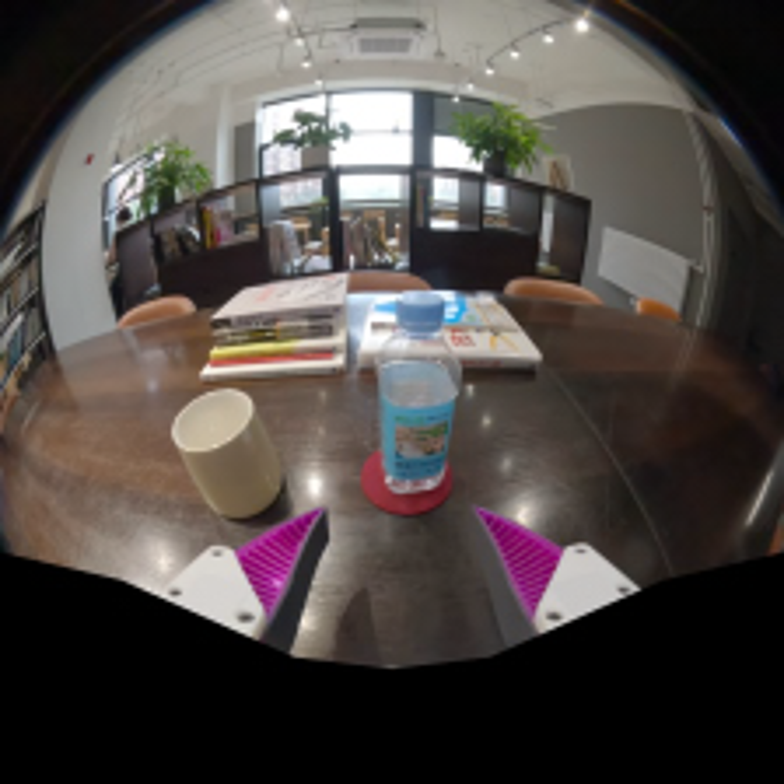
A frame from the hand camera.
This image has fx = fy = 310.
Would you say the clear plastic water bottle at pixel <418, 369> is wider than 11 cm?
nope
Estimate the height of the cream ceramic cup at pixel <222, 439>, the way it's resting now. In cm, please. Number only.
8.8
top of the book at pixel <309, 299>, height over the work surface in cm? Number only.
8.3
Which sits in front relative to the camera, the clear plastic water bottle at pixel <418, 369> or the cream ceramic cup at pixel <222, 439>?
clear plastic water bottle
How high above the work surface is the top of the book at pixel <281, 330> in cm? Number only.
5.8
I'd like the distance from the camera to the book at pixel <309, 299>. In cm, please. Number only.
48.7
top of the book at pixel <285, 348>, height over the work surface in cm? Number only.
3.6
